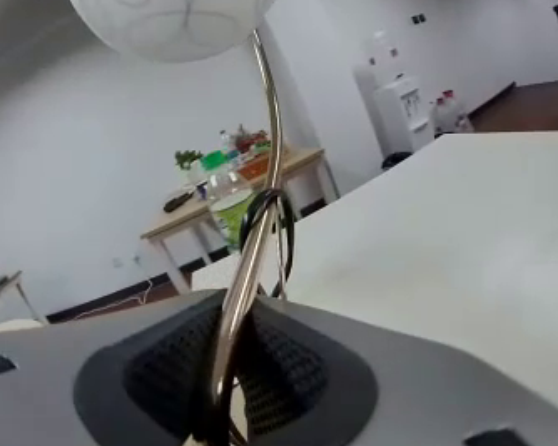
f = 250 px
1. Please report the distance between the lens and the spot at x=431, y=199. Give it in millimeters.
477 millimeters from the camera.
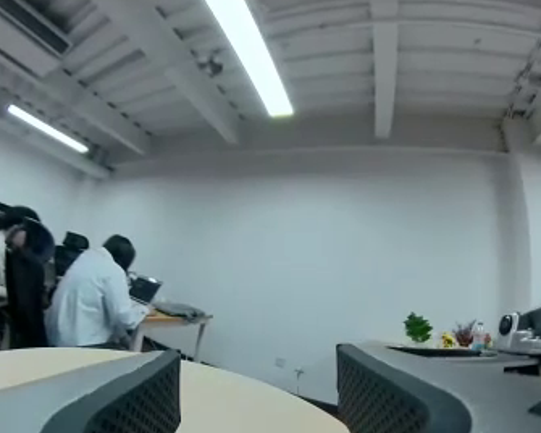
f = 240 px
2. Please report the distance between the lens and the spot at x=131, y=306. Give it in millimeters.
1134 millimeters from the camera.
